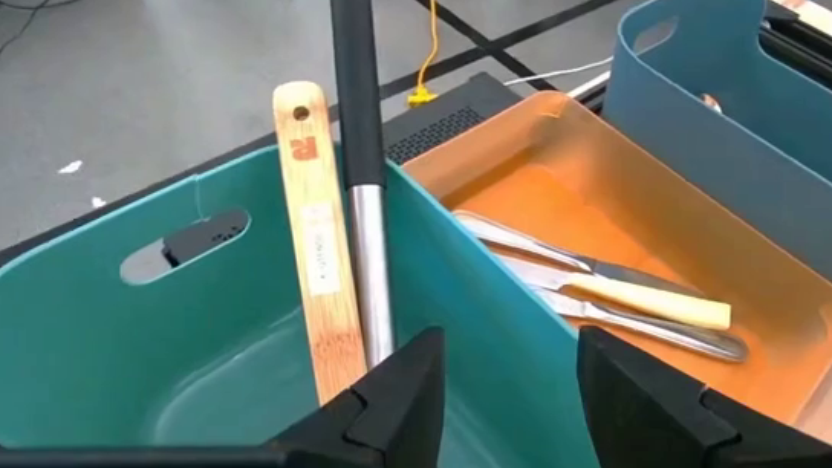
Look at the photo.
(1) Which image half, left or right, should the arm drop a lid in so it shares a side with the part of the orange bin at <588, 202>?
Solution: right
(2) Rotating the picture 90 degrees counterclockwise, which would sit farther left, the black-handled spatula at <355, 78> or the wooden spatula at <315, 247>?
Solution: the black-handled spatula
